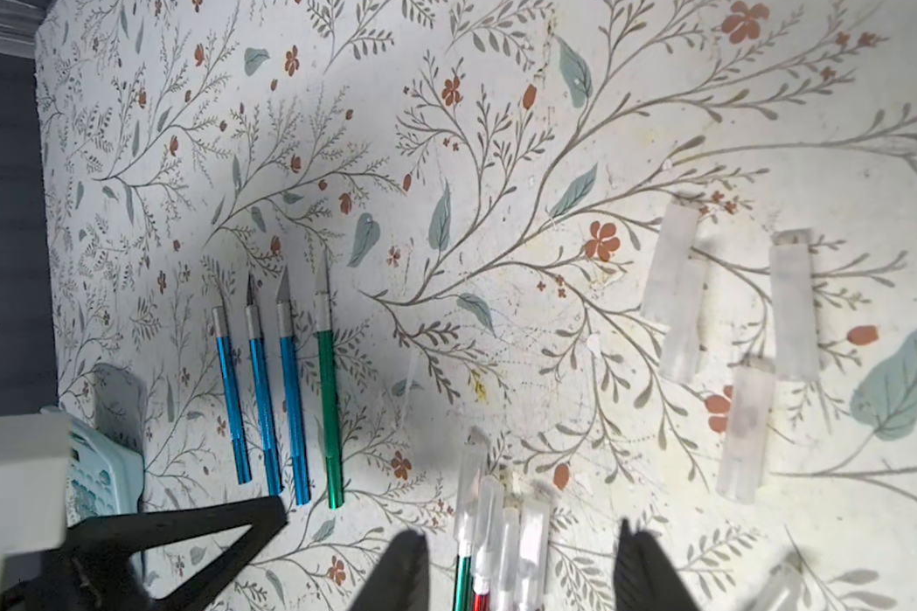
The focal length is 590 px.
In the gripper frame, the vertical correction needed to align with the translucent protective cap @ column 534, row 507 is 12 centimeters down.
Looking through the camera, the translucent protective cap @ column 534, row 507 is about 25 centimeters away.
